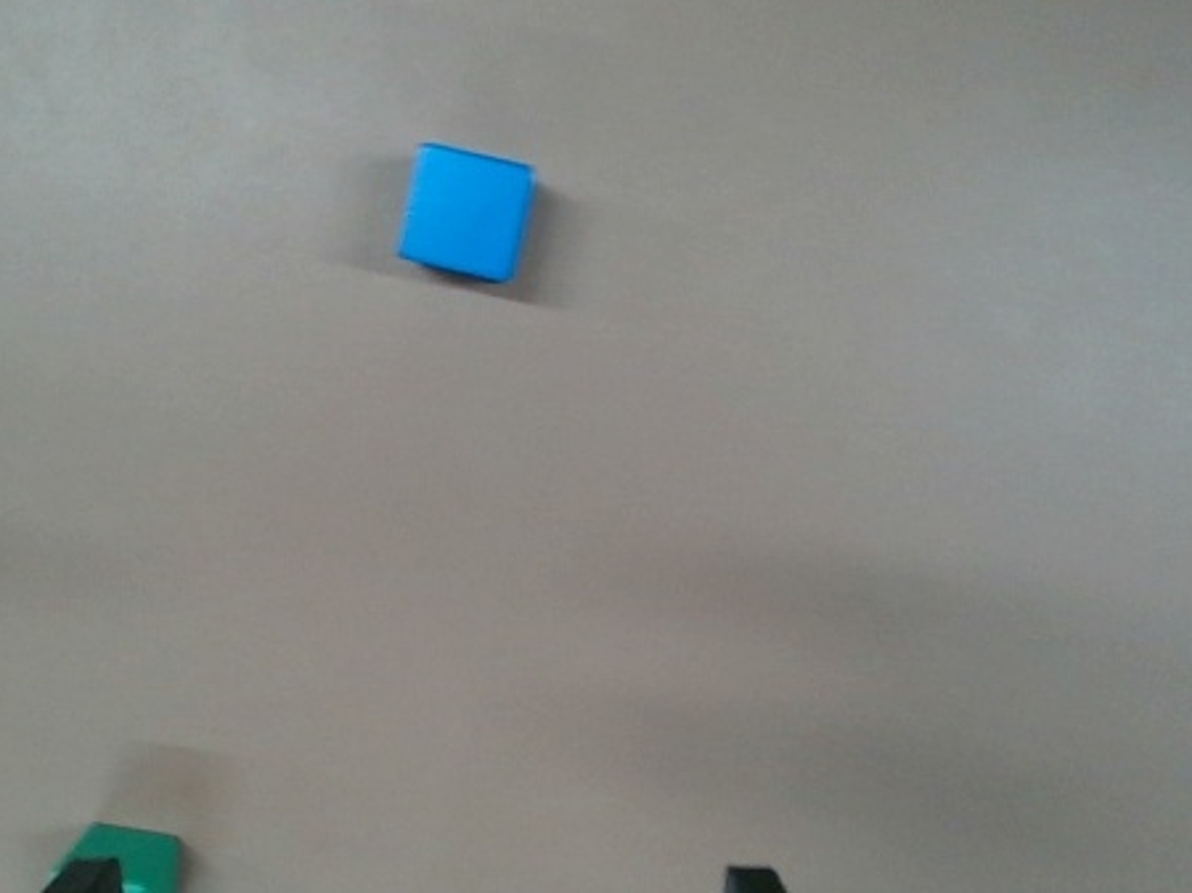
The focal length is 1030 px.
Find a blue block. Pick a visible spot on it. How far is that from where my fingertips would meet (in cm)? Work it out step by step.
Where the fingertips would meet: pixel (434, 891), depth ≈ 16.4 cm
Blue block: pixel (470, 208), depth ≈ 43.3 cm
Ahead = object depth - fingertip depth = 43.3 - 16.4 = 26.9 cm
Right of the fingertips ≈ -0.3 cm
Down from the fingertips ≈ -19.1 cm
Total distance = √(ahead² + right² + down²) = √(26.9² + (-0.3)² + (-19.1)²) = 33.0 cm
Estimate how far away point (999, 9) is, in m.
0.447
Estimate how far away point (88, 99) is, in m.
0.472
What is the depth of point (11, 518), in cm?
51.9
